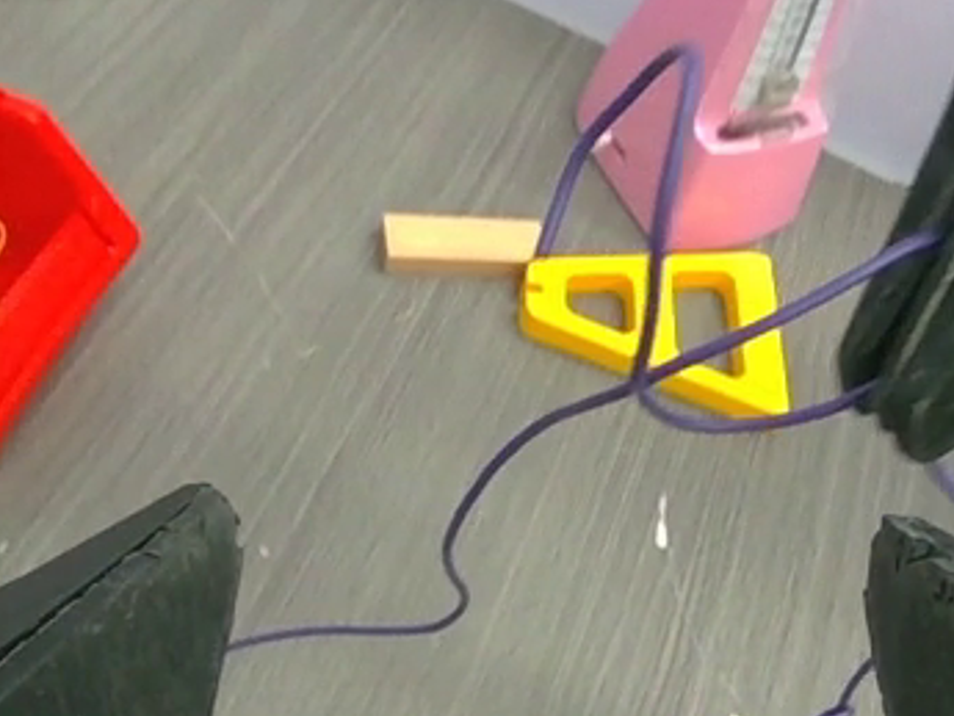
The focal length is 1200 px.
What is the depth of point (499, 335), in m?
0.544
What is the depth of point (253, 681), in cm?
42.4
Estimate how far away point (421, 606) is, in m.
0.459
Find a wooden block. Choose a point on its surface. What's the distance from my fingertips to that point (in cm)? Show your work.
Where the fingertips would meet: at (546, 532), depth ≈ 14.9 cm
Wooden block: at (438, 244), depth ≈ 54.8 cm
Forward = object depth − fingertip depth = 54.8 − 14.9 = 39.9 cm
Right of the fingertips ≈ -5.8 cm
Down from the fingertips ≈ -8.3 cm
Distance = √(forward² + right² + down²) = √(39.9² + (-5.8)² + (-8.3)²) = 41.2 cm
